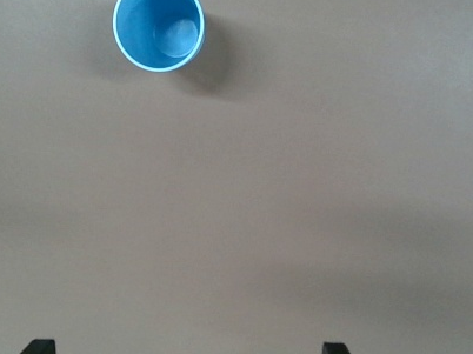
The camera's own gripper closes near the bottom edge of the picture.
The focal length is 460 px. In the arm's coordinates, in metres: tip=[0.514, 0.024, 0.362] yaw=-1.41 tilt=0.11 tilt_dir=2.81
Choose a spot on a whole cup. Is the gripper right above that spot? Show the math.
Whole cup: pixel (158, 17)
Going straight down, the gripper lands at: (227, 170)
Gap right in the image ≈ -0.070 m
Gap up in the image ≈ 0.165 m
Image right, in the arm's axes = (cos(yaw), sin(yaw)) = (cos(-1.41), sin(-1.41)) = (0.160, -0.987)
Image up, in the arm's axes = (-sin(yaw), cos(yaw)) = (0.987, 0.160)
Move = gap right · image right + gap up · image up = -0.070 · (0.160, -0.987) + 0.165 · (0.987, 0.160) = (0.152, 0.095) m
Target = tip + move = (0.514, 0.024) + (0.152, 0.095) = (0.666, 0.119) m
Length of the move = √(0.152² + 0.095²) = 0.179 m
Lined up (within 0.02 m)? 0.179 ≥ 0.02, so no
